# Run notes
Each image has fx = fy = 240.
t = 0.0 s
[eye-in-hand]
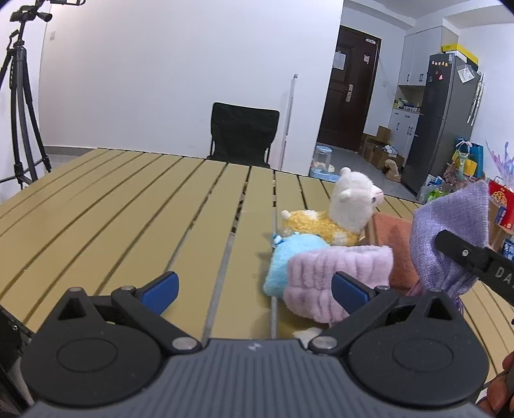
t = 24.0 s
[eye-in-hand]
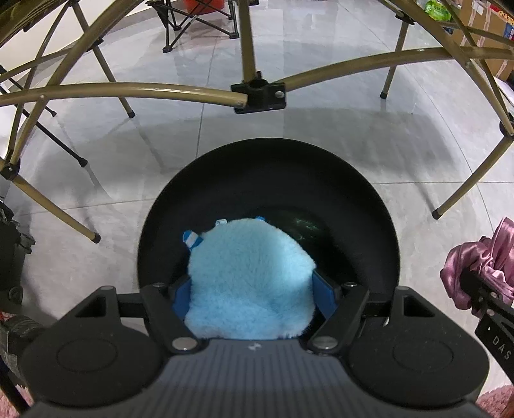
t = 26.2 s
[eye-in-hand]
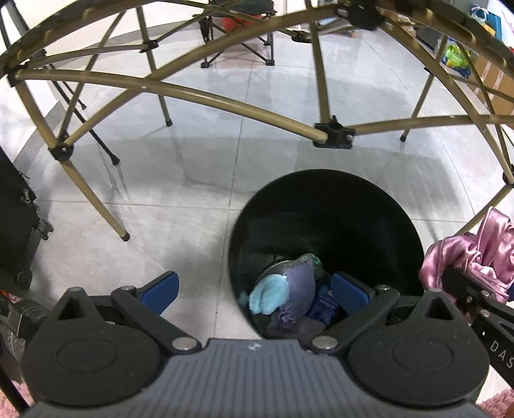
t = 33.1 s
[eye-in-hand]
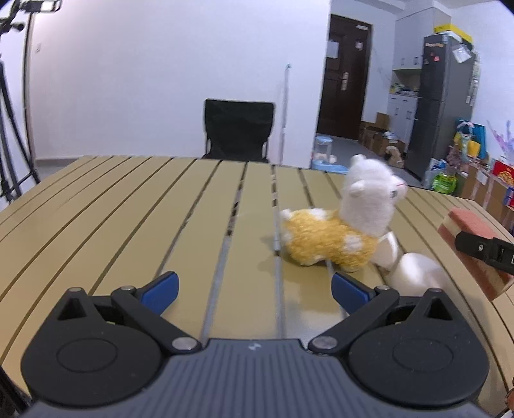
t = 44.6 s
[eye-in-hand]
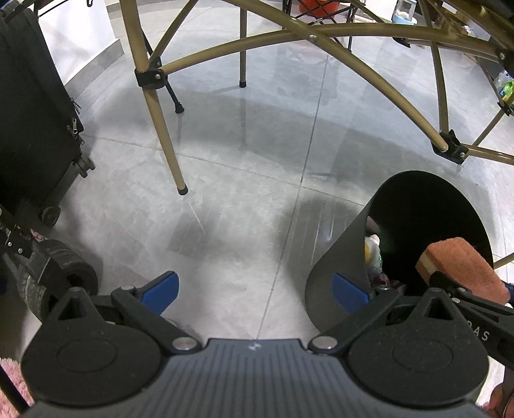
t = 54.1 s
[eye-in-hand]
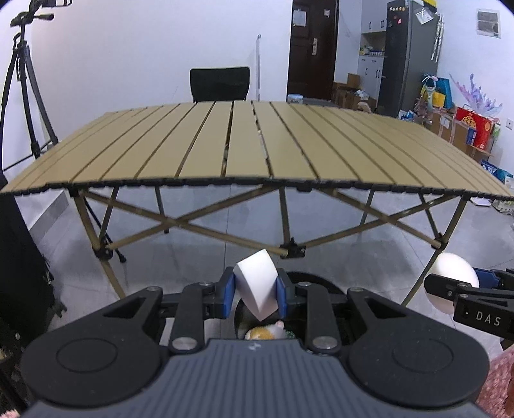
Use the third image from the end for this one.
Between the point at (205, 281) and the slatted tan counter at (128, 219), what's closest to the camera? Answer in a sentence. Between the point at (205, 281) and the slatted tan counter at (128, 219), the one that comes first in depth is the point at (205, 281).
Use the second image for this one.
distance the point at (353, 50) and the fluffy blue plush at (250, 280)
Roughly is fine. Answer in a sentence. The estimated distance from the fluffy blue plush at (250, 280) to the point at (353, 50) is 1032 millimeters.
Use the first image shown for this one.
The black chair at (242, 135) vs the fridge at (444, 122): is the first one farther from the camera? no
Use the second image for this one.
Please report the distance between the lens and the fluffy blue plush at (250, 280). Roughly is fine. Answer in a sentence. The distance between the lens and the fluffy blue plush at (250, 280) is 121 millimeters.
